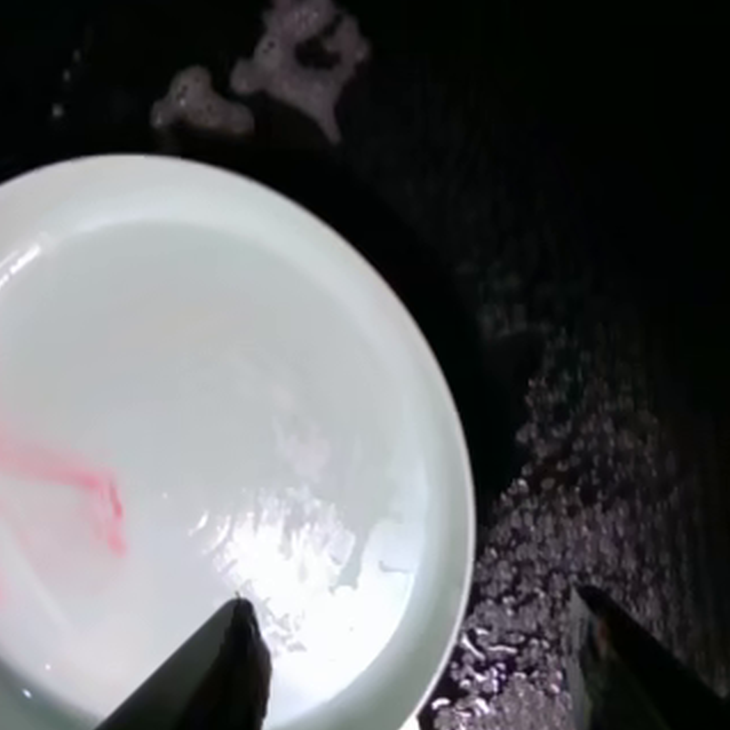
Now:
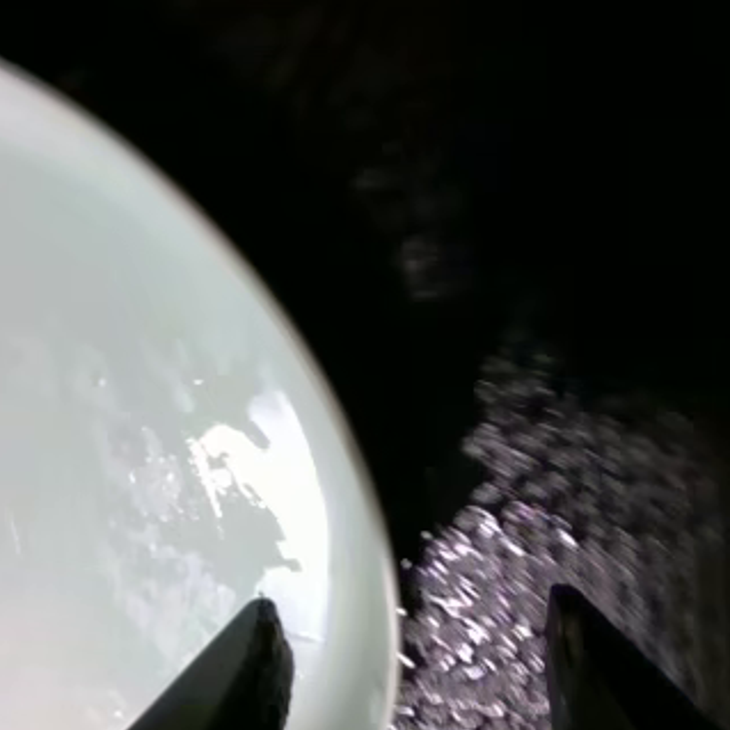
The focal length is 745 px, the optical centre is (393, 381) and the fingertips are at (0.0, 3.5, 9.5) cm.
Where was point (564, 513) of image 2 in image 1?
[579, 483]
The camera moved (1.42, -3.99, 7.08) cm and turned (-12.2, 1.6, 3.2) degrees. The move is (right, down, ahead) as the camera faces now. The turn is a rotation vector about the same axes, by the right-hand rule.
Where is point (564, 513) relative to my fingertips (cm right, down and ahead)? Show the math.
Match in image 1: (579, 483)
Lens distortion: small
Without the rotation = (579, 483) rotated by (12.2, -1.6, -3.2) degrees = (557, 314)
Parallax in y = 314 - 513 = -199 px
Pixels from centre = 314 - 381 = -67 px
Depth = (focal length × move down - pixels from centre × move ahead) / parallax = (745 × (-3.99) - (-67) × 7.08) / (-199) = (-2972.55 - (-474.36)) / (-199) = -2498.19 / (-199) = 12.6 cm
Right of the camera = (x - centre x) × depth / focal length = (564 - 393) × 12.6 / 745 = 2.9 cm
Down from the camera = (y - centre y) × depth / focal length = (513 - 381) × 12.6 / 745 = 2.2 cm
From the fingertips = (right, down, depth) - fingertips = (2.9, 2.2, 12.6) - (0.0, 3.5, 9.5) = (2.9, -1.3, 3.1) cm
Would closing now pinch that exact spot? no
